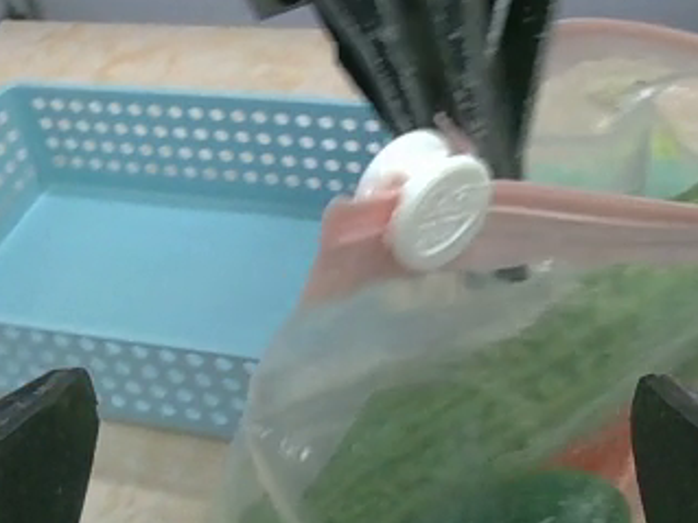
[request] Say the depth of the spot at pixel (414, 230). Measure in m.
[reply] 0.153 m
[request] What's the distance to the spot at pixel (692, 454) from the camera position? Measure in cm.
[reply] 11.6 cm
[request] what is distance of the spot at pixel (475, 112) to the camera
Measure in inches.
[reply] 6.4 in
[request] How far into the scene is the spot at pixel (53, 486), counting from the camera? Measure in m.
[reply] 0.127 m
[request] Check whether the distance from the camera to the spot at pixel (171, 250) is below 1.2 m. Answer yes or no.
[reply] Yes
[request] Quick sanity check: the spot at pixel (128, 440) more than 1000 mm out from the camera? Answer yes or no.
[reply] No
